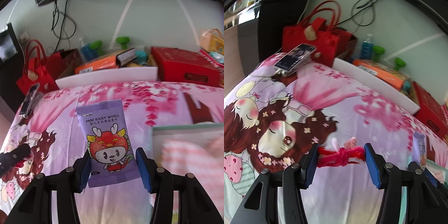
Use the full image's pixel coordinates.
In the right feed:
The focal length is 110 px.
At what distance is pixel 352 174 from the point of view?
0.589ft

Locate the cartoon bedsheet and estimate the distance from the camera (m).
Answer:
(272,120), 0.200 m

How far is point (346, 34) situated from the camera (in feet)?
1.176

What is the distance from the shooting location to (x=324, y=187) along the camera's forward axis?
0.500 feet

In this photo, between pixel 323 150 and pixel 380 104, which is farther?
pixel 380 104

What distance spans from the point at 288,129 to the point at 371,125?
0.200 m

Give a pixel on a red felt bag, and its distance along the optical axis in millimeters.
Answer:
(315, 36), 347 millimeters

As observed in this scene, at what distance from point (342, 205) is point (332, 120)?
7.19 inches

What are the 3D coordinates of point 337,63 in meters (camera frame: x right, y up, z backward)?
(0.005, 0.189, -0.380)

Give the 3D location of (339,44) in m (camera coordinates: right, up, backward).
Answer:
(0.008, 0.256, -0.343)

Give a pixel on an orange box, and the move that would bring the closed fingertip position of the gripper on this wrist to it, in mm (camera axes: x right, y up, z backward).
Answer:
(382, 72), offset (177, 202, -243)

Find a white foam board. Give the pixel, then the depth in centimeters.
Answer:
(372, 77), 36.3 centimeters

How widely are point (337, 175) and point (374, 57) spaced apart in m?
0.600

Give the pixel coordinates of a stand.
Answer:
[301,62]

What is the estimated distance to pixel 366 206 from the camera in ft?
0.459

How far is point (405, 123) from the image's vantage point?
1.017 ft

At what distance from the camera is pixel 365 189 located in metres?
0.165

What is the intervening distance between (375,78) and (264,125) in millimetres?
376

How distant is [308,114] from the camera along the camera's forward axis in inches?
9.27

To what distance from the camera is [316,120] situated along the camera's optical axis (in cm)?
23.1

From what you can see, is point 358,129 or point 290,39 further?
point 290,39

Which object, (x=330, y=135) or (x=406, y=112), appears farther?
(x=406, y=112)
